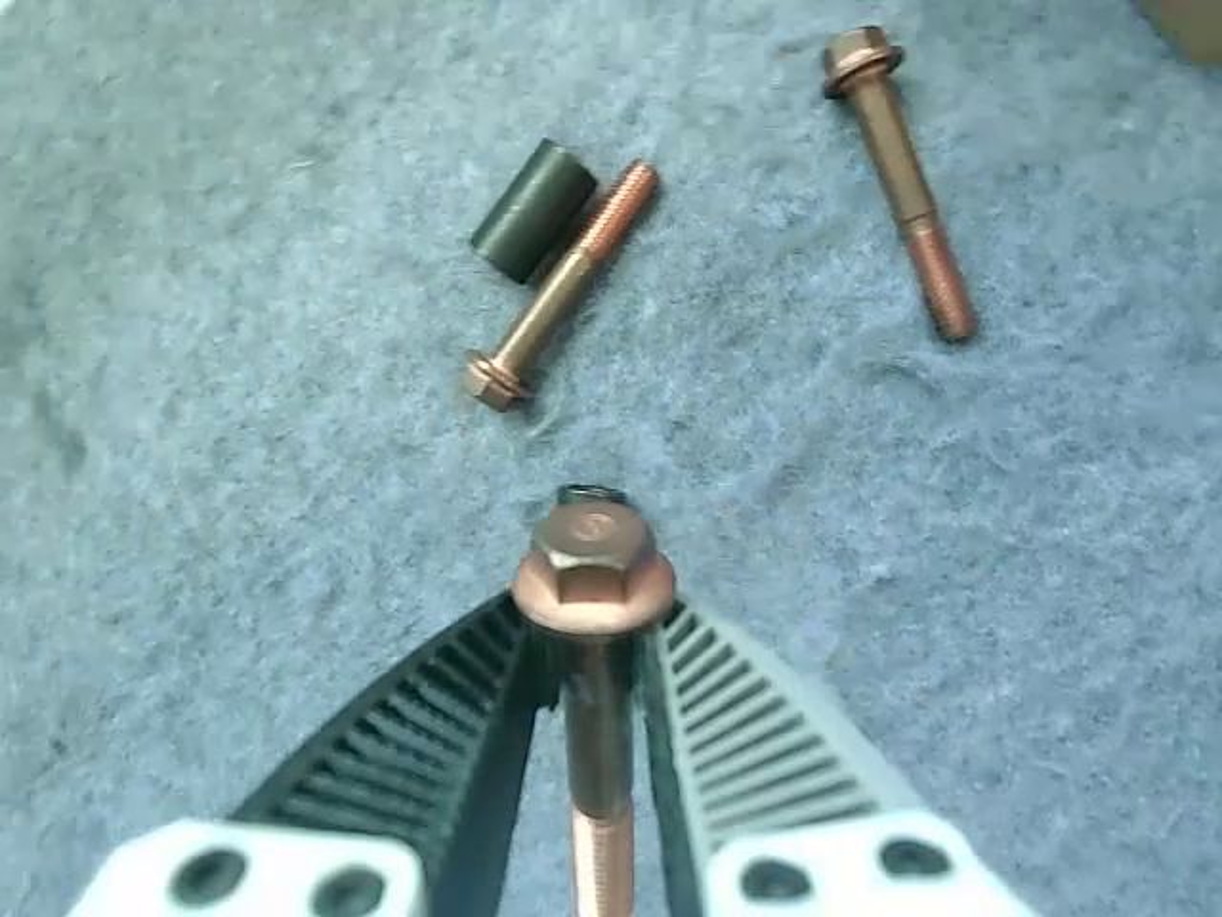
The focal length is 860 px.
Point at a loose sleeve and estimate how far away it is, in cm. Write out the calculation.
Position in the image: (537, 209)
Endpoints: (494, 268), (576, 157)
Size in pixels = √((576 - 494)² + (268 - 157)²) = 138 px
True size ≈ 3.4 cm
Depth = focal length · true size / size in pixels = 860 · 3.4 / 138 = 21.2 cm
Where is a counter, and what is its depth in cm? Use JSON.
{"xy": [231, 480], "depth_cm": 25.4}
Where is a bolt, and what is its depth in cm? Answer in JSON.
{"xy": [594, 633], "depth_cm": 11.5}
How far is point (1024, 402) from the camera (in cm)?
20.8
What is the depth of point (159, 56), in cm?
25.5
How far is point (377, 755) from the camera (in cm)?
9.1
